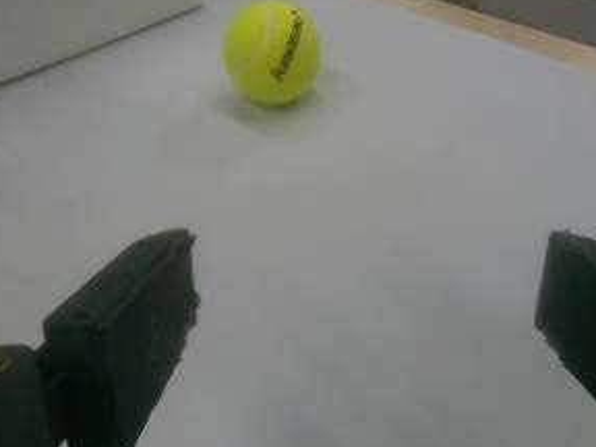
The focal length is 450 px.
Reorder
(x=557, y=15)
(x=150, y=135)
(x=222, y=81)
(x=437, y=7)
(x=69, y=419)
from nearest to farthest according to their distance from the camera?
(x=69, y=419)
(x=150, y=135)
(x=222, y=81)
(x=437, y=7)
(x=557, y=15)

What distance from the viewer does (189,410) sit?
18.0 cm

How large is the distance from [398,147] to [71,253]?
0.199 m

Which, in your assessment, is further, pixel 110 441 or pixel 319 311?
pixel 319 311

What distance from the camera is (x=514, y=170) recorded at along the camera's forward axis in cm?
27.2

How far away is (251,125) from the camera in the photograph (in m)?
0.308

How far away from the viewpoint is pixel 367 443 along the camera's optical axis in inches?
6.67

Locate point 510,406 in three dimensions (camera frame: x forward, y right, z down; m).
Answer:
(0.177, 0.086, 0.075)

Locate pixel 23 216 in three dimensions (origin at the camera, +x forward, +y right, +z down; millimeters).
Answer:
(254, -150, -4)

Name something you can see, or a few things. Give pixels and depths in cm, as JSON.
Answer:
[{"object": "ball", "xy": [274, 52], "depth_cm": 28.0}]

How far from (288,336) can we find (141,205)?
11.7cm

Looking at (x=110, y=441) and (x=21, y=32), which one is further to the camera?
(x=21, y=32)

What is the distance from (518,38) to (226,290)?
0.386 meters

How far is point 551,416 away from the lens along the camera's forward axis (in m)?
0.173

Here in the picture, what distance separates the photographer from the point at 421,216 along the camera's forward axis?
24.8cm

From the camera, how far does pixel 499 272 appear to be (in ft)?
0.725

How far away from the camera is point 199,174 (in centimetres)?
27.4

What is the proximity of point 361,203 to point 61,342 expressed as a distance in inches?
8.10
